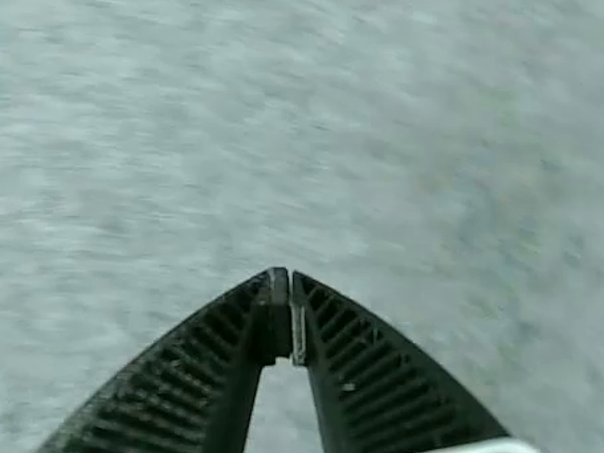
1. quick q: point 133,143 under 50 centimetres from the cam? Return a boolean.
true
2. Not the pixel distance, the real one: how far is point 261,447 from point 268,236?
Close to 8.3 centimetres.
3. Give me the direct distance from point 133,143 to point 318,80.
8.4 centimetres or so.
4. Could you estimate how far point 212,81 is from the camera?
25.6 centimetres, roughly.
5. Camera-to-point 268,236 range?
About 25.2 centimetres.
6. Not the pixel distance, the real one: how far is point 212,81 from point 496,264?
I get 14.5 centimetres.
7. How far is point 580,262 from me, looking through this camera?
26.3 centimetres.
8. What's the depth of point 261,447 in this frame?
About 24.4 centimetres from the camera.
